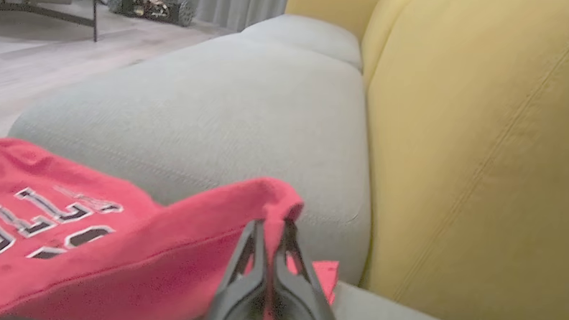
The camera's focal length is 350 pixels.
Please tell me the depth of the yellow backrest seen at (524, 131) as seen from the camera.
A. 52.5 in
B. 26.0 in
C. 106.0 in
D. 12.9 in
D
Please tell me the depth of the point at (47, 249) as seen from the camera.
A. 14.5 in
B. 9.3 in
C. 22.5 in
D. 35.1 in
B
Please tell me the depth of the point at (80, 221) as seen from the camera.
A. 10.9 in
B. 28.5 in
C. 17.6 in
A
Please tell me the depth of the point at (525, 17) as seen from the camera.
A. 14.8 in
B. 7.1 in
A
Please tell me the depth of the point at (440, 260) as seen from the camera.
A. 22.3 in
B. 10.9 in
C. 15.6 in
C
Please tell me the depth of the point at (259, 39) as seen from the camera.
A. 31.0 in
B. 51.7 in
B
